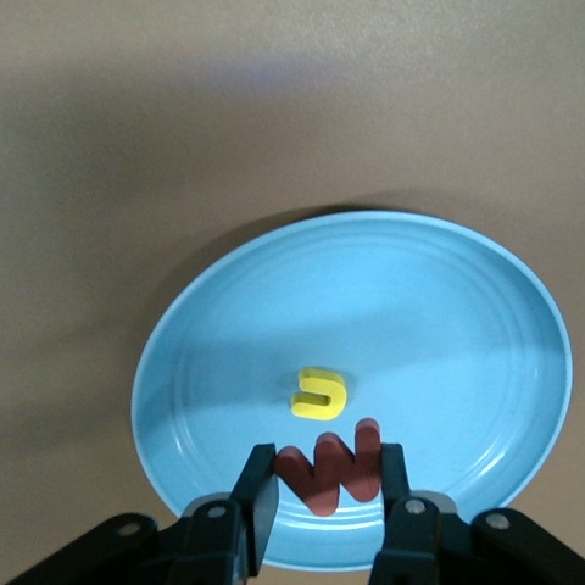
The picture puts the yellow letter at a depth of 22 cm.
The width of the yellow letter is 2 cm.
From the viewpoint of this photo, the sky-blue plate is 22 cm away.
